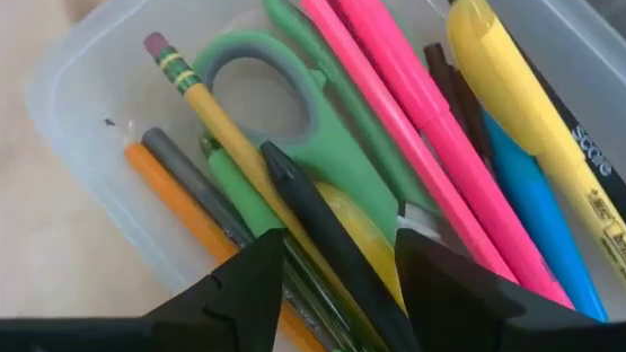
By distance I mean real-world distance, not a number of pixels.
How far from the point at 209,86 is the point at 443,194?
8.4cm

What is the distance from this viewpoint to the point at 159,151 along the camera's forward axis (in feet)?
0.386

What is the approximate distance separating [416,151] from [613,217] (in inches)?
2.37

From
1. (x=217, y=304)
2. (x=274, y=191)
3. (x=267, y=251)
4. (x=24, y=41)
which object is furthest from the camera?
(x=24, y=41)

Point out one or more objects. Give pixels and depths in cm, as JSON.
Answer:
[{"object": "pencil", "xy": [209, 117], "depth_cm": 10.9}]

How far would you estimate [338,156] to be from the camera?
111mm

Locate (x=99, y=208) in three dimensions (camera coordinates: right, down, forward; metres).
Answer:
(-0.074, 0.011, 0.125)

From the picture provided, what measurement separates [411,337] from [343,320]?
2.0 cm

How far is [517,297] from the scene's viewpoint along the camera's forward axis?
2.59 inches

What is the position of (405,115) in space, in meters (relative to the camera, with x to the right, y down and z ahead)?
(0.027, -0.018, 0.110)

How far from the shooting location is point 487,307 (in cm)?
6.3

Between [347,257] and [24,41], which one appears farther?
[24,41]

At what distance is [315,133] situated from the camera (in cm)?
11.1

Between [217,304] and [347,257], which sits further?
[347,257]

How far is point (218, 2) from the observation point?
0.140m

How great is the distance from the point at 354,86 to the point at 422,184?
0.037 metres

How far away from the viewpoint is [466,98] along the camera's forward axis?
120mm

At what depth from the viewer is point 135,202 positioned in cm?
12.6
